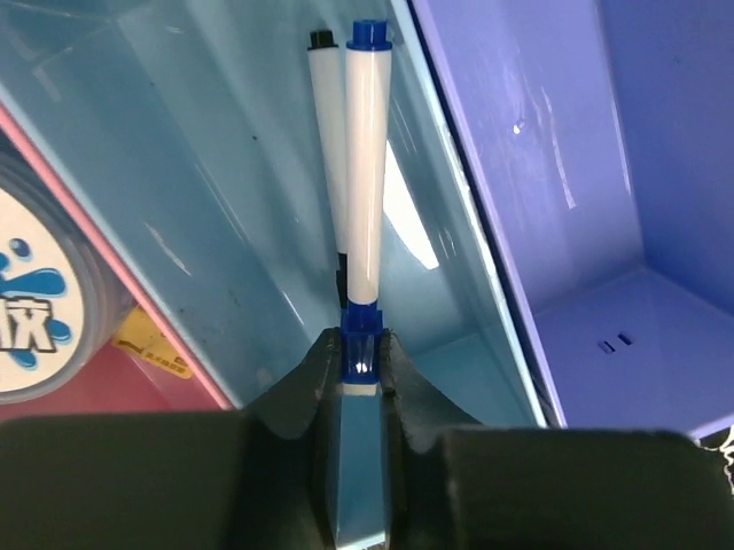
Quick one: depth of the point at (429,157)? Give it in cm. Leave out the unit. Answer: 15.6
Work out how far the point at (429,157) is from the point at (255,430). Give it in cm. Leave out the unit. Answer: 13.4
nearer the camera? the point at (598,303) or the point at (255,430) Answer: point at (255,430)
